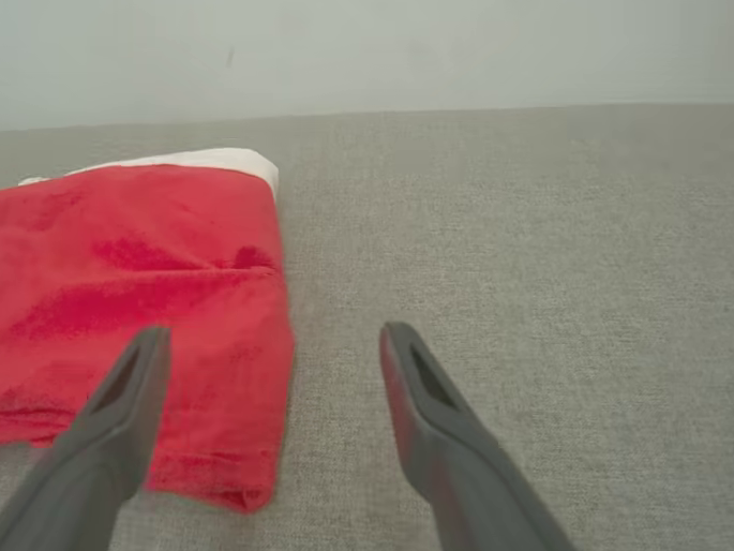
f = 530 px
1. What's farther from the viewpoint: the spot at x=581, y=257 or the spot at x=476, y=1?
the spot at x=476, y=1
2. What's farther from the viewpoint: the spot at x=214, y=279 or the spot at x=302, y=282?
the spot at x=302, y=282
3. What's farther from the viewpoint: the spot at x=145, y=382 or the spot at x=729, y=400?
the spot at x=729, y=400
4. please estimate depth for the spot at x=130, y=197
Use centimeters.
23.3 cm
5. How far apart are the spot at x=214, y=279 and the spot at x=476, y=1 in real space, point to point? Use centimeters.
43.0 cm
